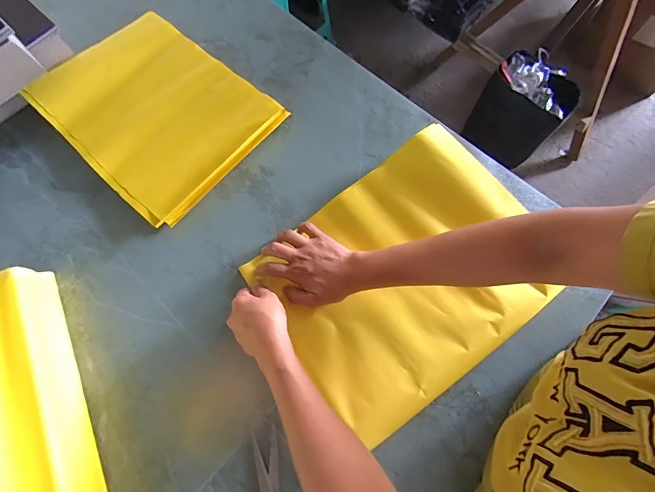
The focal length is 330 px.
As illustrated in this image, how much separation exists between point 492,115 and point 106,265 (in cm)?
130.2

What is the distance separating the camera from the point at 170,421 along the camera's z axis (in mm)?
407

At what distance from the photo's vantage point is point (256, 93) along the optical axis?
1.746 ft

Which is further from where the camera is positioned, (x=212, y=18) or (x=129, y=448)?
(x=212, y=18)

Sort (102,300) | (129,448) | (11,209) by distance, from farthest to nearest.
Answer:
(11,209), (102,300), (129,448)

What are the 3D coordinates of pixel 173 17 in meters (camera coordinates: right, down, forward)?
(-0.288, -0.427, 0.613)

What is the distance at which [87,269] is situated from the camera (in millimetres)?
469

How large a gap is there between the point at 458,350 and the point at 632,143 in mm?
1912

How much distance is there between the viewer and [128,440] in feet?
1.327

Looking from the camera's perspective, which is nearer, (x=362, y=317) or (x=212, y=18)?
(x=362, y=317)

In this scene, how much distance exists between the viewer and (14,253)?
0.477m

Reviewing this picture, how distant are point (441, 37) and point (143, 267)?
1680 millimetres

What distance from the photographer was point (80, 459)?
0.383 m

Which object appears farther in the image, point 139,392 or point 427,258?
point 139,392

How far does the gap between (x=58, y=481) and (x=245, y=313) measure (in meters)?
0.270

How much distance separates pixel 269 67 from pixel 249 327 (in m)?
0.446

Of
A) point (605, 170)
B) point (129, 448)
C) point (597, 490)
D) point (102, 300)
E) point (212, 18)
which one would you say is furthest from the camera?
point (605, 170)

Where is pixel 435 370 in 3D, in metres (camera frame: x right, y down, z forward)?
(0.128, 0.149, 0.391)

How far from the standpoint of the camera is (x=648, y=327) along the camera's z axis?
22.6 centimetres

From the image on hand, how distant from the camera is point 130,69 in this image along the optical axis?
0.532 meters

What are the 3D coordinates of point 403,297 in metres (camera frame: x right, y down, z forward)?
(0.098, 0.067, 0.423)

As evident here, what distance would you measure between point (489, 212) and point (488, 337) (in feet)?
0.527

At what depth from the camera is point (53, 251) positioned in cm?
47.9
